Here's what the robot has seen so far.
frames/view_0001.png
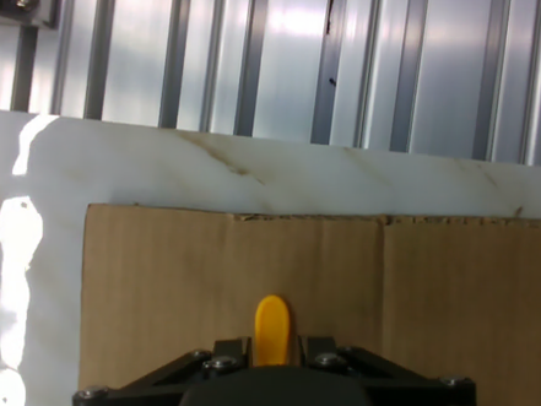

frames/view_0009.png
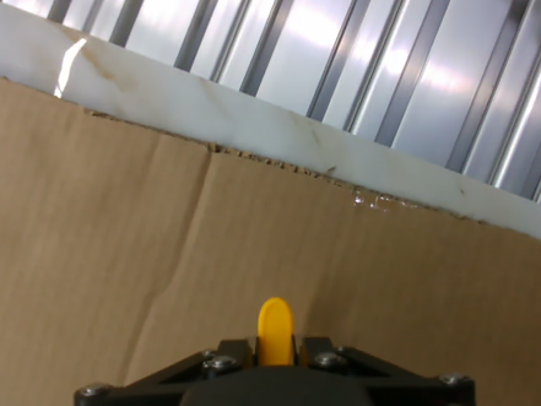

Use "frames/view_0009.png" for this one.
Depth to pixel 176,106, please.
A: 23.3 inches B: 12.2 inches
B: 12.2 inches

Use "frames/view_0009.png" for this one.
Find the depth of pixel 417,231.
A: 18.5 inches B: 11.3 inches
B: 11.3 inches

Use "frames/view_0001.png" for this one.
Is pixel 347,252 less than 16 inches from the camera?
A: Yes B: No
A: Yes

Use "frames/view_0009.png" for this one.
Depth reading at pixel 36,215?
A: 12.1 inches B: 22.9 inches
A: 12.1 inches

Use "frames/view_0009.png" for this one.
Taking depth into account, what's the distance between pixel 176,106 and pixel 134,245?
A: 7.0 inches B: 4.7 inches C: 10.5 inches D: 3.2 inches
D: 3.2 inches

